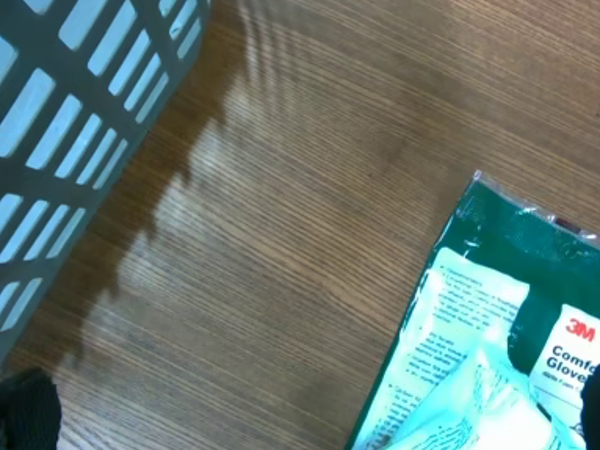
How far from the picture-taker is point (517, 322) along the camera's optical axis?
0.262 metres

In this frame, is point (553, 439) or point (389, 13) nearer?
point (553, 439)

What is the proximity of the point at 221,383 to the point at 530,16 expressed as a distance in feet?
0.903

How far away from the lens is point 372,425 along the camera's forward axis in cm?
26.5

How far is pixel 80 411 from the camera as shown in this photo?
27.5 centimetres

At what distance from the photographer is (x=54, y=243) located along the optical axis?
0.221m

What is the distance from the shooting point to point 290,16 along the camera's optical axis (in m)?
0.294

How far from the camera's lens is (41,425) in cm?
8.5

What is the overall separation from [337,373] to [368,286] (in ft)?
0.164

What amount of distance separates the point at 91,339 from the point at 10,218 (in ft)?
0.412

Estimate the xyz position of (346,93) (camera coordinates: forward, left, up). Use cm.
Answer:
(28.9, -2.7, 7.5)

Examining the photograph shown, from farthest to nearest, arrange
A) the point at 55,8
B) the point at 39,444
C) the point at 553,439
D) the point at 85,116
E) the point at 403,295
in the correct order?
the point at 403,295 → the point at 553,439 → the point at 85,116 → the point at 55,8 → the point at 39,444

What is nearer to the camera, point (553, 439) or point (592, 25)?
point (553, 439)

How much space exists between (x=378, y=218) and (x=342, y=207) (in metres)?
0.021

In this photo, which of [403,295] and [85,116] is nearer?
[85,116]

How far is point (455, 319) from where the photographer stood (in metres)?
0.263

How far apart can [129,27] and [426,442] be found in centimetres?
21.3

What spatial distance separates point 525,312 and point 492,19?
0.171 m

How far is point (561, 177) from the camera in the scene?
28.3 cm

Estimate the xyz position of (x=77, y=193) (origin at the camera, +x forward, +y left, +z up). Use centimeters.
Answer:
(21.3, 9.1, 1.3)

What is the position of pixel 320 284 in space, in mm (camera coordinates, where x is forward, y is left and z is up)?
(279, -12, -32)

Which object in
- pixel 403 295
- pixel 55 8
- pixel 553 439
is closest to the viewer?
pixel 55 8

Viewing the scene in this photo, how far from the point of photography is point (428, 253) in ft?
0.918
